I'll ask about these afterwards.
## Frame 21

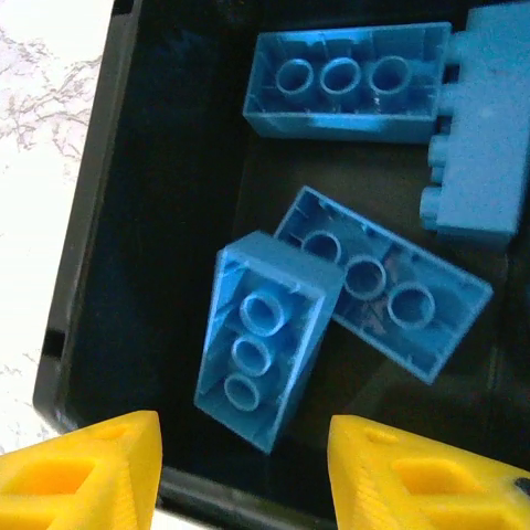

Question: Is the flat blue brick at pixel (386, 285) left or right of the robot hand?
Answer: right

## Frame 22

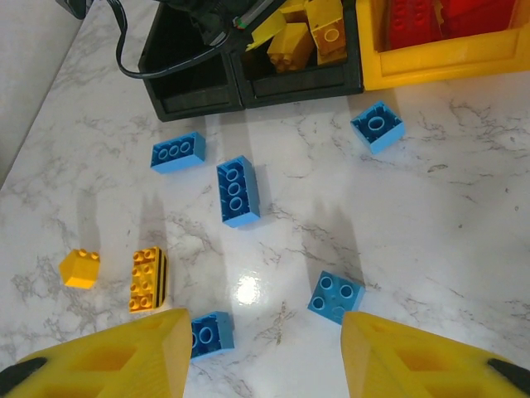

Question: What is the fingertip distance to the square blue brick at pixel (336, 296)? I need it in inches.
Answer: approximately 6.2 inches

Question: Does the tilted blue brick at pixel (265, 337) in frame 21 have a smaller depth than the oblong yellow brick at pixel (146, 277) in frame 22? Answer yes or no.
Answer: yes

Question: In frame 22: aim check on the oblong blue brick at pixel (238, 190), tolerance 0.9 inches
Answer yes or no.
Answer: no

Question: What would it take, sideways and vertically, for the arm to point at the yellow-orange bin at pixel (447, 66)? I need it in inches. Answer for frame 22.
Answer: 5.4 inches to the right; 2.5 inches up

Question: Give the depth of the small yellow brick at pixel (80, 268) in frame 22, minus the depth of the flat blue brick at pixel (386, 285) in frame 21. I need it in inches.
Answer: 9.4 inches

